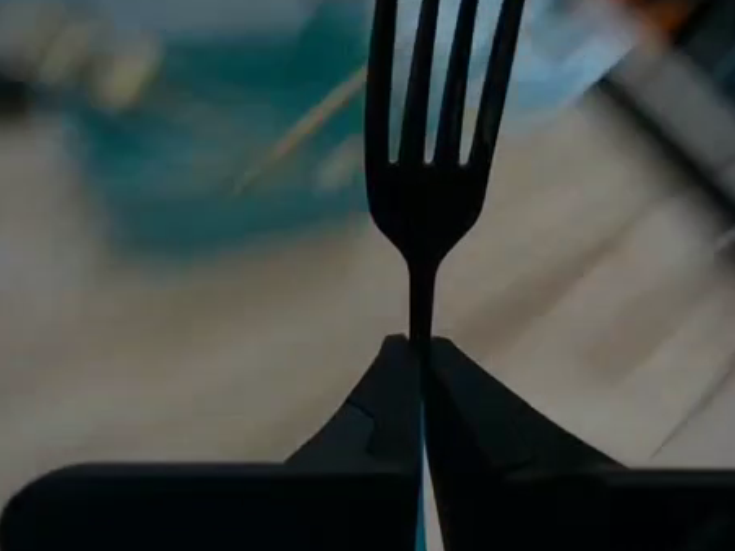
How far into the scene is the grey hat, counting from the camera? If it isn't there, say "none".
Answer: none
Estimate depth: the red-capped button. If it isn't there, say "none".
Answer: none
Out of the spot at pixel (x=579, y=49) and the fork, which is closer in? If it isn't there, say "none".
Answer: The fork.
